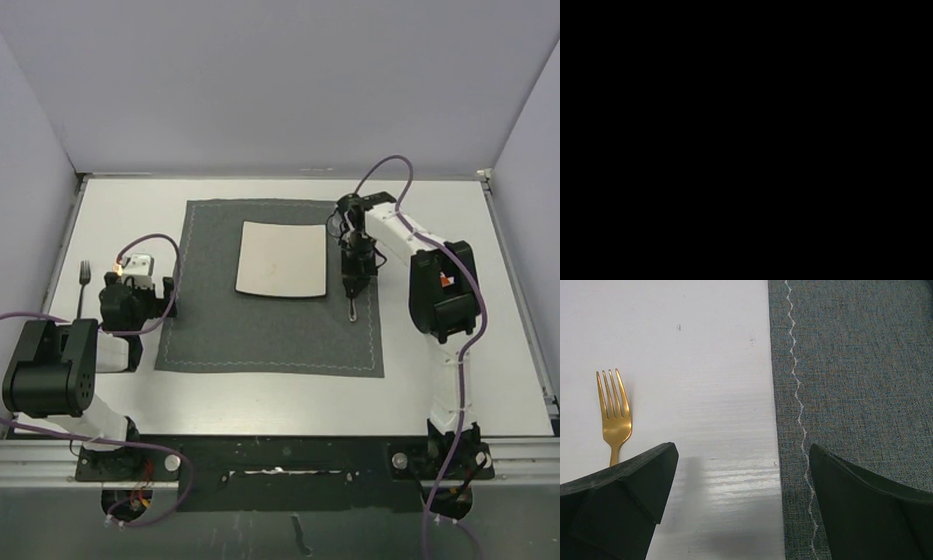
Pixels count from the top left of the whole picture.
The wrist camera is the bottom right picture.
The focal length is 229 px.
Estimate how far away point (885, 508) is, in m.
0.07
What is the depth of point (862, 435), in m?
0.19
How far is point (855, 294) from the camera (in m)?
0.24
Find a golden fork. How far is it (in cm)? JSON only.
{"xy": [615, 420], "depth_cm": 19.6}
